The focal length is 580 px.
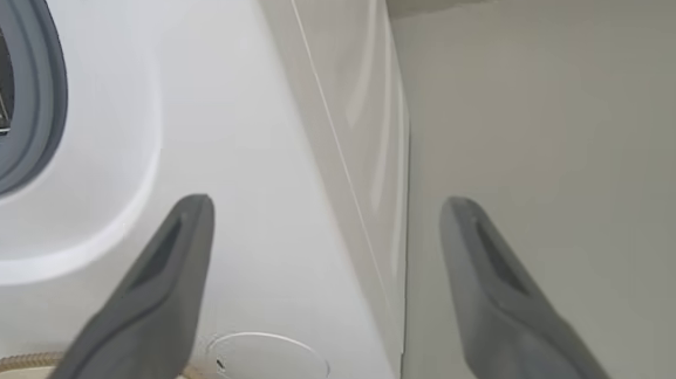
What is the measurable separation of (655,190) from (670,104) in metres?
0.157

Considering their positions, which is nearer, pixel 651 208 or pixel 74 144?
pixel 74 144

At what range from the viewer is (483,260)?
9.1 cm

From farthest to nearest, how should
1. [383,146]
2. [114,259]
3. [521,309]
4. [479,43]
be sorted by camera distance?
1. [479,43]
2. [383,146]
3. [114,259]
4. [521,309]

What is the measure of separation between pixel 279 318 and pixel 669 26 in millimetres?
762

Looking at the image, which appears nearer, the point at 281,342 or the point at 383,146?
the point at 281,342

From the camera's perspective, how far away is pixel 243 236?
0.404 metres

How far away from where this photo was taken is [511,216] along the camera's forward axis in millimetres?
690

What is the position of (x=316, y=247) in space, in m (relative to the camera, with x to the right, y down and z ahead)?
(-0.015, 0.041, 0.407)

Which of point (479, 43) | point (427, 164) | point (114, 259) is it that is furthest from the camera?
point (479, 43)

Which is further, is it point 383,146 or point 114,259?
point 383,146

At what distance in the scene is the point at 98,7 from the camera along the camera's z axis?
313 millimetres

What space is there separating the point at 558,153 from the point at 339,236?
454mm

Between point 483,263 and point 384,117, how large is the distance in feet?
1.801

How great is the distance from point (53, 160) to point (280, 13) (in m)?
0.212

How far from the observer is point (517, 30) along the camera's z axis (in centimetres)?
96.2

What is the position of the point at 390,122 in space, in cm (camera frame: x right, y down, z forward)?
(6.1, -7.8, 66.4)

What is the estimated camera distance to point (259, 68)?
0.308 meters

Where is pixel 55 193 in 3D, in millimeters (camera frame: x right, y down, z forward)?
(-215, 3, 426)

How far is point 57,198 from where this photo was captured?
0.429 m

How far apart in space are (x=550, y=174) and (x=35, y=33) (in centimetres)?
59.8

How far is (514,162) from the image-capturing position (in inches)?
29.59

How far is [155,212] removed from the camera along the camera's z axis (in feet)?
1.266
